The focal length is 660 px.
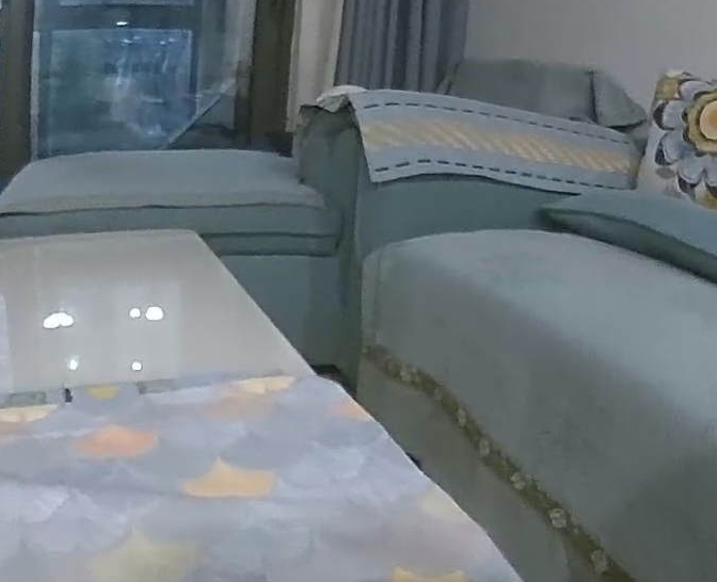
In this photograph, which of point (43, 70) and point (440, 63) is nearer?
point (43, 70)

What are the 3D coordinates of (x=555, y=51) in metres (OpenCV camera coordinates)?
(0.653, -0.816, 2.027)

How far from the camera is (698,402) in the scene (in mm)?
577

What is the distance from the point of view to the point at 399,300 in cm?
109.9

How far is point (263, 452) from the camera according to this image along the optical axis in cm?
43.0

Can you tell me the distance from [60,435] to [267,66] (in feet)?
7.350

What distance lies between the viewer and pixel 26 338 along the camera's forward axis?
0.596 meters

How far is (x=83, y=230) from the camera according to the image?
3.794ft

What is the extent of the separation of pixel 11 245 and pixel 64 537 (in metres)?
0.803

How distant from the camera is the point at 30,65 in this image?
204.9 cm

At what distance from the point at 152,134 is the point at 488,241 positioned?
5.872 feet

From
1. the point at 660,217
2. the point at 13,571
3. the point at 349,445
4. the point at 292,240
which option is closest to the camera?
the point at 13,571

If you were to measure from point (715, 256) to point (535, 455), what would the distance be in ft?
1.490

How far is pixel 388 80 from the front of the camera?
2411 mm

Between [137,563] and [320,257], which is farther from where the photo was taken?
[320,257]

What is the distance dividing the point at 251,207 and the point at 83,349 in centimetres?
73.6

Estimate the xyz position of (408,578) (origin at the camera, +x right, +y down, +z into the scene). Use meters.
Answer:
(0.028, 0.149, 0.319)

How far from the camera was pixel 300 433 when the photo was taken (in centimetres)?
45.9

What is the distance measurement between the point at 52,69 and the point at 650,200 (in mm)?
2066

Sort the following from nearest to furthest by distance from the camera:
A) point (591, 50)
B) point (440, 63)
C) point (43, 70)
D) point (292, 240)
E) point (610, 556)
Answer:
point (610, 556) → point (292, 240) → point (591, 50) → point (43, 70) → point (440, 63)

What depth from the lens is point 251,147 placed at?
2.514 meters

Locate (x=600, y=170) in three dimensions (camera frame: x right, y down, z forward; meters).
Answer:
(0.516, -0.275, 1.335)

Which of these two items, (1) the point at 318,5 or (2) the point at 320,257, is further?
(1) the point at 318,5
